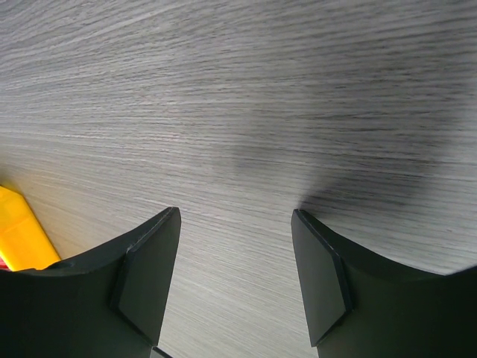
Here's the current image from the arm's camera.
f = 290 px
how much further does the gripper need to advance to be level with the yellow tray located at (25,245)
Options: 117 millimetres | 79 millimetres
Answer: 117 millimetres
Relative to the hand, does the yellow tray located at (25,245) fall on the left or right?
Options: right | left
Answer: left
